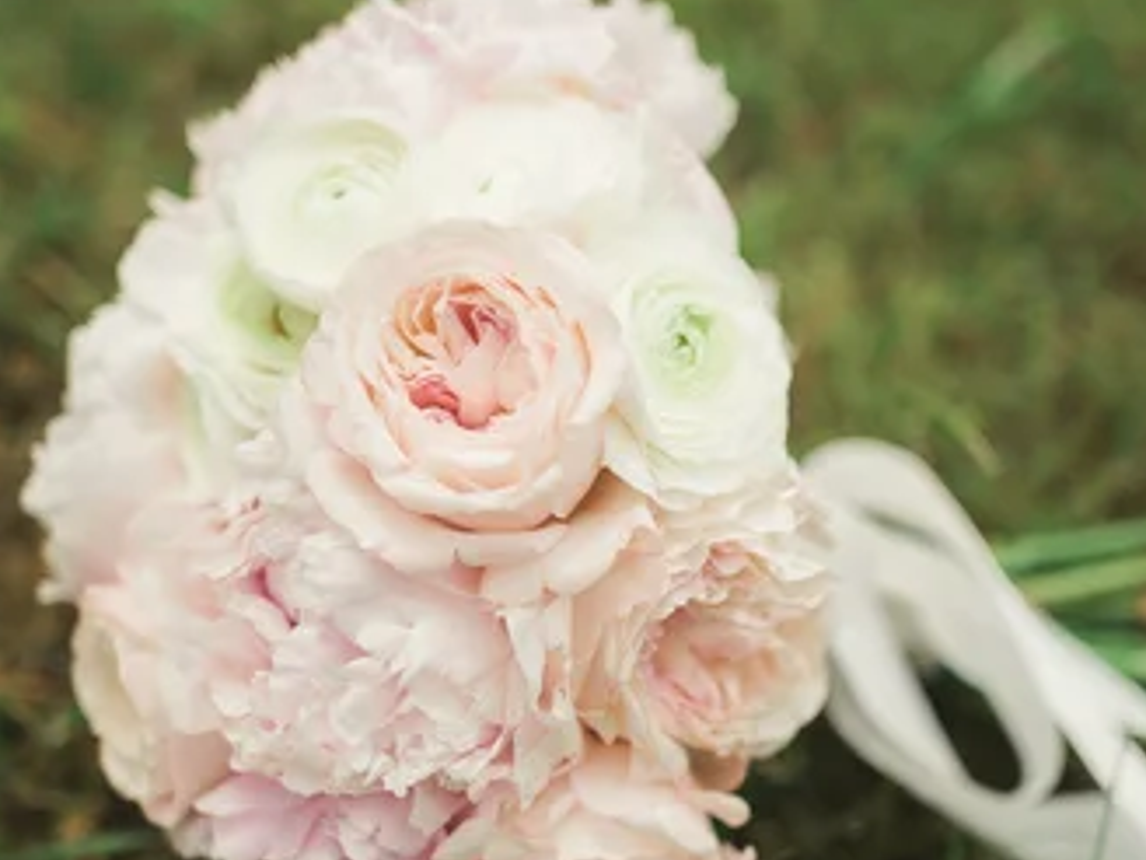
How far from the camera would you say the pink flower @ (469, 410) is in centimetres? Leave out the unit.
53.7
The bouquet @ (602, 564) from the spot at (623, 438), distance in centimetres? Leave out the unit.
2.8
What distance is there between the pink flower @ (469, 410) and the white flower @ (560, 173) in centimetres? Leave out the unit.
6.1
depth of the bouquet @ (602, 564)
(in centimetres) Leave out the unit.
53.0
